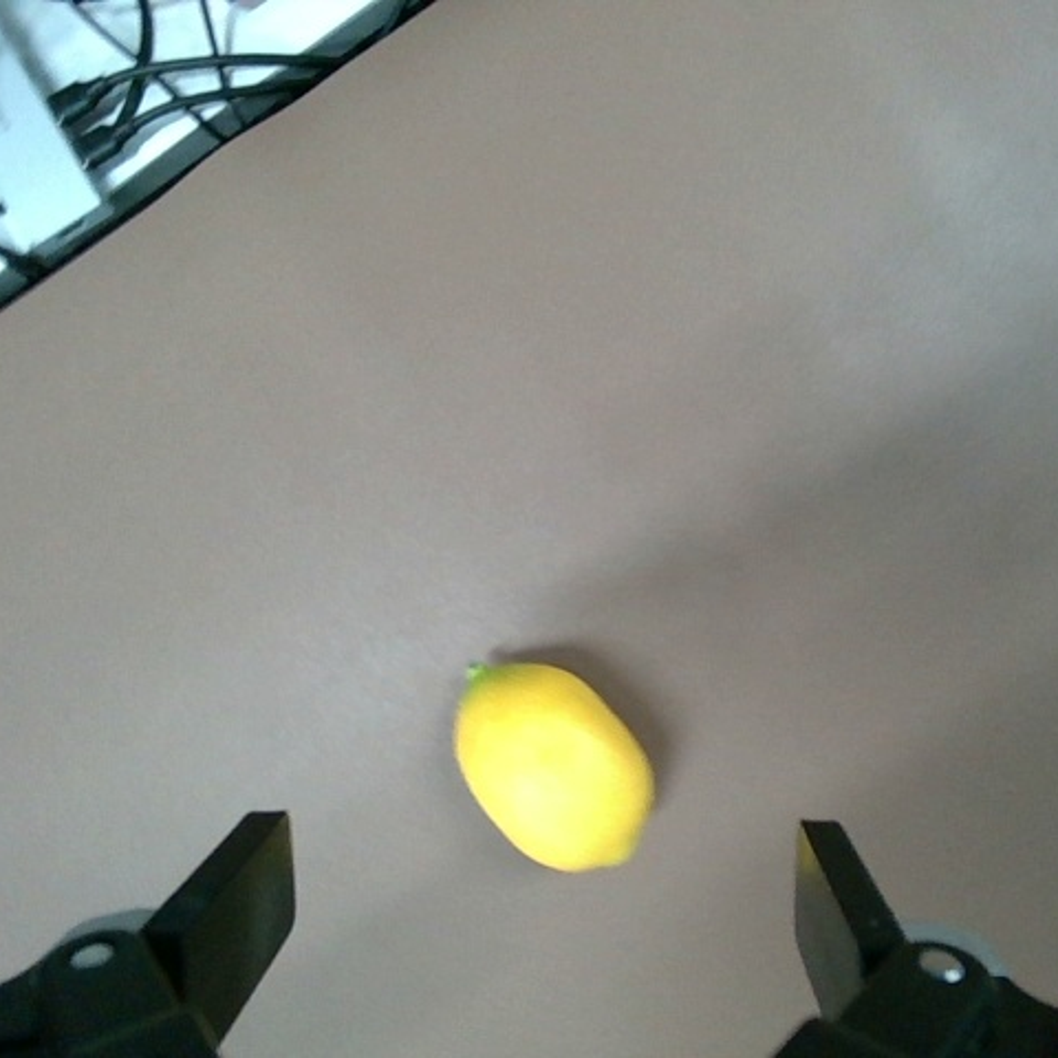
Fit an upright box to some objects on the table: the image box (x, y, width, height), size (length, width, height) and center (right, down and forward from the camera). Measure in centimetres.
1. yellow lemon: [454, 663, 201, 208]; [8.8, 5.8, 5.4]; [1.1, 8.8, 33.6] cm

